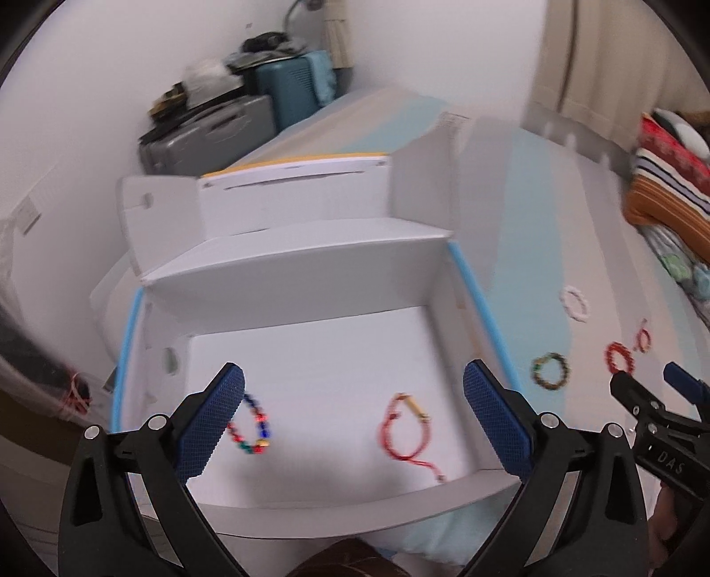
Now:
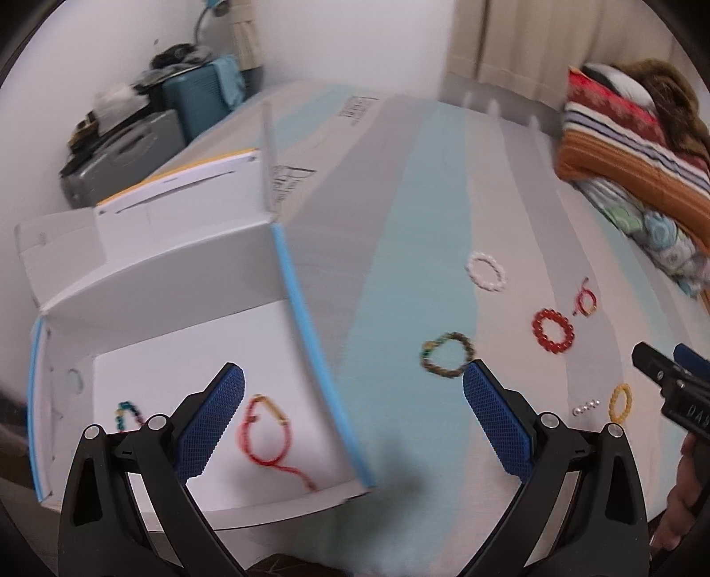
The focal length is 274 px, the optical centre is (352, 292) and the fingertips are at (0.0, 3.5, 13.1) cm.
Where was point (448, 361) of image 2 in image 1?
[551, 376]
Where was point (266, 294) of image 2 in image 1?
[408, 299]
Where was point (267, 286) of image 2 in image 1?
[414, 292]
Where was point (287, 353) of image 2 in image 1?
[426, 357]
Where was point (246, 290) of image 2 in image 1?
[387, 293]
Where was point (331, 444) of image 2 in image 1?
[465, 441]
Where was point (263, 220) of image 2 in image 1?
[438, 234]
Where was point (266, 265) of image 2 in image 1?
[424, 274]
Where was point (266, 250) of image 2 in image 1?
[434, 261]
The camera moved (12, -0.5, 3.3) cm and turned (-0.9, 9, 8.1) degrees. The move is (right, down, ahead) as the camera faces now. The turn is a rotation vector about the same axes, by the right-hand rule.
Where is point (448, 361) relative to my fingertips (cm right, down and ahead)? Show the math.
In image 1: (551, 376)
Lens distortion: too large to triangulate
Depth by eye ≈ 28.7 cm
Right of the camera ≈ 10.8 cm
Down from the camera ≈ 7.7 cm
From the fingertips = (right, down, depth) - fingertips = (10.8, 7.7, 28.7) - (0.0, 3.5, 13.1) = (10.8, 4.2, 15.6) cm
Would the fingertips close on that exact spot? no
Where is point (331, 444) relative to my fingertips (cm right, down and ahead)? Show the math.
In image 1: (465, 441)
Lens distortion: too large to triangulate
Depth by eye ≈ 23.3 cm
Right of the camera ≈ -2.0 cm
Down from the camera ≈ 14.6 cm
From the fingertips = (right, down, depth) - fingertips = (-2.0, 14.6, 23.3) - (0.0, 3.5, 13.1) = (-2.0, 11.1, 10.2) cm
Would the fingertips close on that exact spot? no
